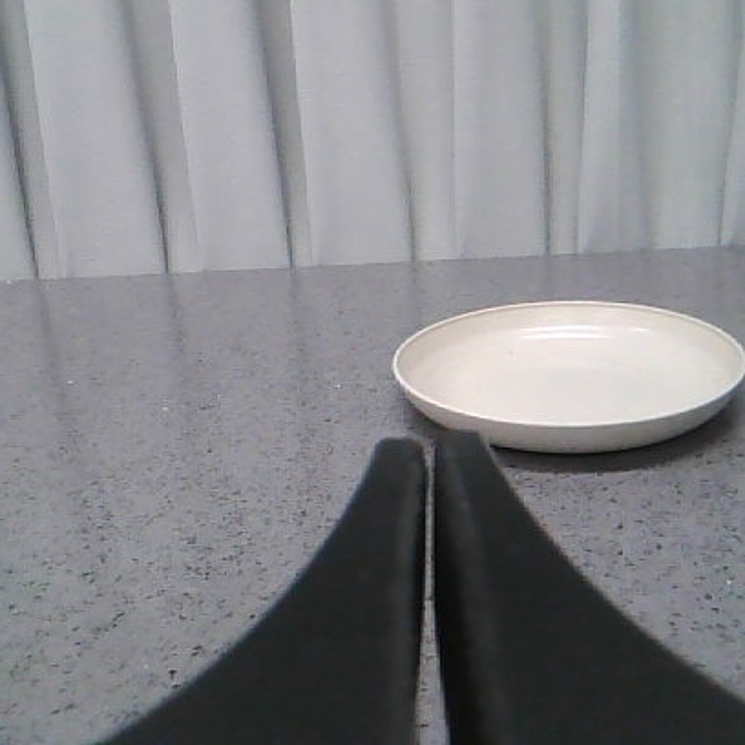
Measured only along the gripper's pointing direction, how far away from the fingertips is the cream plate seen at (552, 375)? Answer in m. Leave out the unit. Answer: 0.370
is the cream plate seen at (552, 375) on the gripper's right side Answer: yes
